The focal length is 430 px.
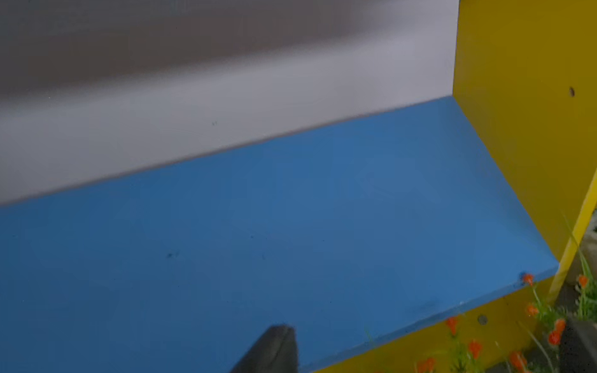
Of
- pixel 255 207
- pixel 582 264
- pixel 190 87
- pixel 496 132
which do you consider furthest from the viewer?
pixel 190 87

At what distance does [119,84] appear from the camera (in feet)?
1.857

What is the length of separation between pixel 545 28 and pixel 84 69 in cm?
49.7

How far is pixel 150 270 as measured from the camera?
368 mm

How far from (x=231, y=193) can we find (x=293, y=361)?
299mm

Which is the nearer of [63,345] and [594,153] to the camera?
[594,153]

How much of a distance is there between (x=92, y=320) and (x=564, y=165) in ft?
1.084

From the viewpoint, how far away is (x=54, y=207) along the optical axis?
426 mm

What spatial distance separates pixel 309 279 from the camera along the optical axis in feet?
1.098

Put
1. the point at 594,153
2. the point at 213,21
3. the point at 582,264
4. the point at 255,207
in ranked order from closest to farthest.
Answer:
the point at 594,153
the point at 582,264
the point at 255,207
the point at 213,21

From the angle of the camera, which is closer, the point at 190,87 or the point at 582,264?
the point at 582,264

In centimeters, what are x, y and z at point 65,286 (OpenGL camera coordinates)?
(-15.6, -6.1, -37.6)

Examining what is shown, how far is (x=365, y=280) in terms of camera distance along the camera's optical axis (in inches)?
12.71

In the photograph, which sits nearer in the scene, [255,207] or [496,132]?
[496,132]

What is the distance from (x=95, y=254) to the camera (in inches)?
15.30

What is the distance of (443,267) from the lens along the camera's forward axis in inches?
12.36

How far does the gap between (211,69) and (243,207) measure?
0.245 m

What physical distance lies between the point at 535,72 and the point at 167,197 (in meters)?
0.313

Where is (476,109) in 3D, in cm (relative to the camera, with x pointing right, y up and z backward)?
(16.4, 6.5, -37.0)

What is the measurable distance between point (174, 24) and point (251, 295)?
1.061 ft

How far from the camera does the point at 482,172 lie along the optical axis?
0.356 m

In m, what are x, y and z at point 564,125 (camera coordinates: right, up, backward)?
(0.167, 0.033, -0.239)

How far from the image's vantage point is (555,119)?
245 mm
